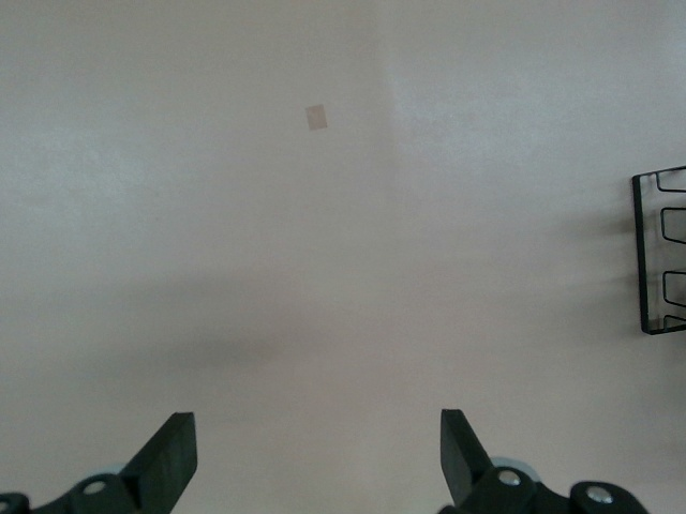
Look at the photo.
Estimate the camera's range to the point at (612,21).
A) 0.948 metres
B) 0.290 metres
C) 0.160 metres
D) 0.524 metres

D)

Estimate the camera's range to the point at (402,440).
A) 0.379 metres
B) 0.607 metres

B)

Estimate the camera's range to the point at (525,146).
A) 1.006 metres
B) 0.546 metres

B)

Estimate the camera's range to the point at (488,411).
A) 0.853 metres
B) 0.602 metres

B)

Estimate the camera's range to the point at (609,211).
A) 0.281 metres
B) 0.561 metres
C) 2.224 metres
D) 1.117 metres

B)

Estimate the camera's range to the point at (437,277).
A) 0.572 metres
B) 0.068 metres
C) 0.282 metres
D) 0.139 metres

A)

